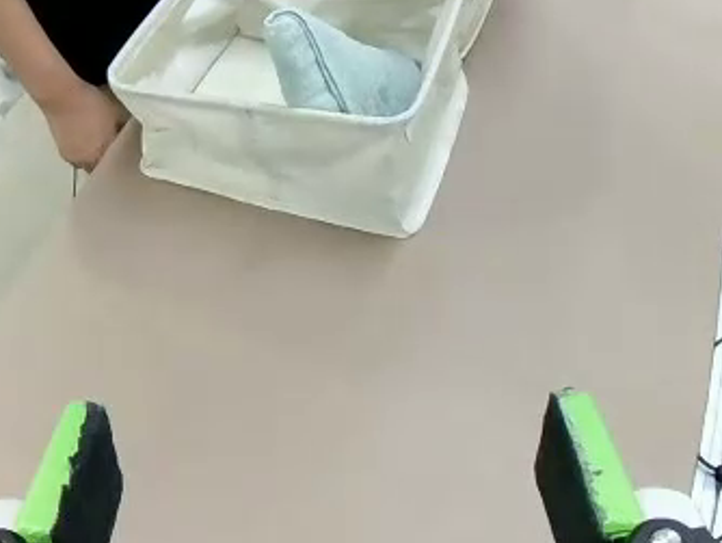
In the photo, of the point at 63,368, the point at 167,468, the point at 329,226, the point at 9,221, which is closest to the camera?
the point at 167,468

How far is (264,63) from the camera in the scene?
2.639 feet

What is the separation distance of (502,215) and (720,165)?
0.781 ft

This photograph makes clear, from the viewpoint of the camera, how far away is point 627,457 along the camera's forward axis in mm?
571

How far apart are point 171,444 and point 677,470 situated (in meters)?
0.392

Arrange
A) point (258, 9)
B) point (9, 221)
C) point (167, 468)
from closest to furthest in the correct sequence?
point (167, 468)
point (258, 9)
point (9, 221)

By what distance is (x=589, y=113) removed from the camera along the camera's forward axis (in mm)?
760

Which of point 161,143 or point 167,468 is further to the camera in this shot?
point 161,143

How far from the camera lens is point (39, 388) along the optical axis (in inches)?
24.23

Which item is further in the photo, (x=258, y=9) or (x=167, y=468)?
(x=258, y=9)

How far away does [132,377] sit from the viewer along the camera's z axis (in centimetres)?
62.1

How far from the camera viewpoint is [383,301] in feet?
2.142

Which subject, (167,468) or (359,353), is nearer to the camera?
(167,468)

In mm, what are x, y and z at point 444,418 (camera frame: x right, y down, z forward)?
(65, 114, 596)

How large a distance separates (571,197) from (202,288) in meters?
0.343

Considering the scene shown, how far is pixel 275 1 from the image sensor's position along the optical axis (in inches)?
29.61

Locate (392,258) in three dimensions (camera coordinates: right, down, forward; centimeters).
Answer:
(2.7, -1.1, 67.5)

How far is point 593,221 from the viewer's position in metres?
0.689

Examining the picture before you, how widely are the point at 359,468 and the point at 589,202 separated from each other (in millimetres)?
322

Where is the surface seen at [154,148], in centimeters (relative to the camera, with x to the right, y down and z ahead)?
(-19.3, -11.5, 71.0)

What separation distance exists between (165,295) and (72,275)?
9.3cm

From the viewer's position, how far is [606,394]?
60.0 cm

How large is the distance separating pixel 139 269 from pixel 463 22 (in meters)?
0.398
